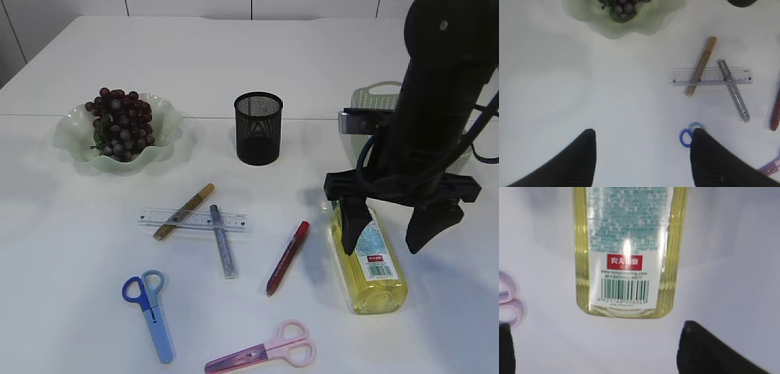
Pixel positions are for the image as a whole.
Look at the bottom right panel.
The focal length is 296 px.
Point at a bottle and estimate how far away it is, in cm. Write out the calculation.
Position in the image: (625, 224)
Endpoints: (574, 226), (682, 226)
Apparent size = 682 - 574 = 108 px
Physical size ≈ 5.5 cm
Distance = focal length * physical size / apparent size = 296 * 5.5 / 108 = 15.1 cm
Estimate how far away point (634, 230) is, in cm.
14.5
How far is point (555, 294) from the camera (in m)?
0.24
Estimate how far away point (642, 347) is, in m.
0.25
